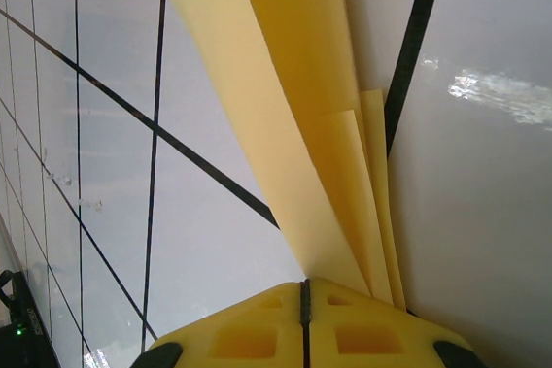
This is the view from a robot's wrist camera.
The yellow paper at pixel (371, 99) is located 5.1 cm from the end effector's fingertips.
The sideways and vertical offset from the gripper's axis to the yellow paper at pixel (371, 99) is 1.2 cm right and 4.9 cm up.
